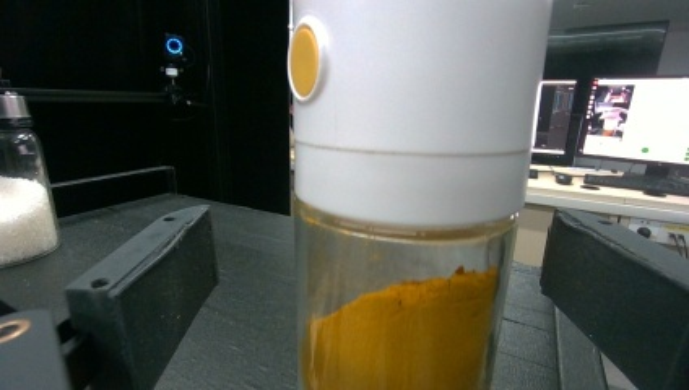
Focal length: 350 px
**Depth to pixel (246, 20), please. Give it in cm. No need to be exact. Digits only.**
129

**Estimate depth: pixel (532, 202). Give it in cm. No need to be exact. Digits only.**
122

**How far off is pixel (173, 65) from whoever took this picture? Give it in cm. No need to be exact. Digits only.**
122

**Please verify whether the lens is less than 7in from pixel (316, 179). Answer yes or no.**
yes

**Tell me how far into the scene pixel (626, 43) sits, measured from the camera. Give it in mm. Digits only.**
3623

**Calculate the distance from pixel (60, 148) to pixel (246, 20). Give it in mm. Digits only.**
736

